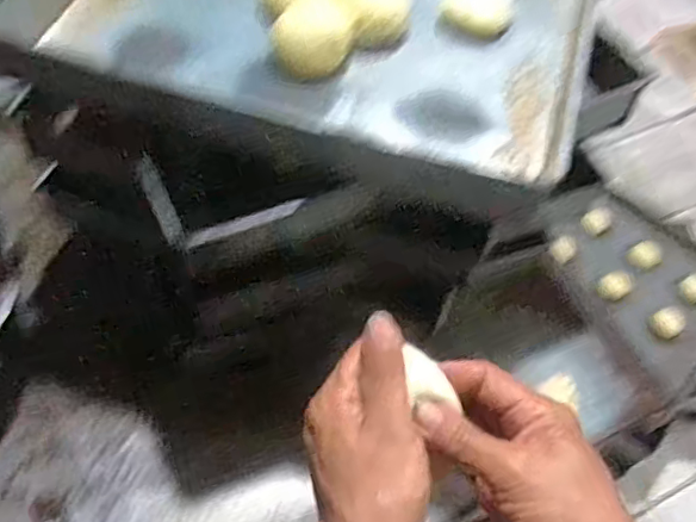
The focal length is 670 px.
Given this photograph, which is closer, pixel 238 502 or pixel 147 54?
pixel 147 54

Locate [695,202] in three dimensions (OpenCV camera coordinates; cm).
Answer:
(109.6, -18.4, 212.6)

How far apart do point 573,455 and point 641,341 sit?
3.964 feet

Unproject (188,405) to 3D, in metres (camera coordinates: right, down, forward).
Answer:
(-0.161, 0.146, 0.668)

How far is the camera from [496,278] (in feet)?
2.480

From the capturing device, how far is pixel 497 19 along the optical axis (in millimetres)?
624

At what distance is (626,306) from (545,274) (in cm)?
80.5

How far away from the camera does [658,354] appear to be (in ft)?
4.664

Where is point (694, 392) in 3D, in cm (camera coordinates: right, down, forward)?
(74.1, 28.2, 141.7)

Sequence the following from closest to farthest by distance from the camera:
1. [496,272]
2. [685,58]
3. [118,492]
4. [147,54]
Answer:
1. [147,54]
2. [118,492]
3. [496,272]
4. [685,58]

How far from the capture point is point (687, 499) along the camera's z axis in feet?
4.602

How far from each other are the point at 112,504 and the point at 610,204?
1285 mm

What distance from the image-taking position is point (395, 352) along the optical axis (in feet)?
1.165

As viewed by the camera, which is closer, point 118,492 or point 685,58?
point 118,492

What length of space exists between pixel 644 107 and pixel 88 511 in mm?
2018

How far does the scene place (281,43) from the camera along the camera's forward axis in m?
0.574

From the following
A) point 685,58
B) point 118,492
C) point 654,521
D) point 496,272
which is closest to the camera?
point 118,492

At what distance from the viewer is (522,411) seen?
361mm

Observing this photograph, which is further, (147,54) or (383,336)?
(147,54)

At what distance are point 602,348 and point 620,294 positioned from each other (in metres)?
0.121

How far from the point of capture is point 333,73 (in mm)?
580

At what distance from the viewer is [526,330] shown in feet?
2.507

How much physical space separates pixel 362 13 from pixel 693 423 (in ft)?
4.067
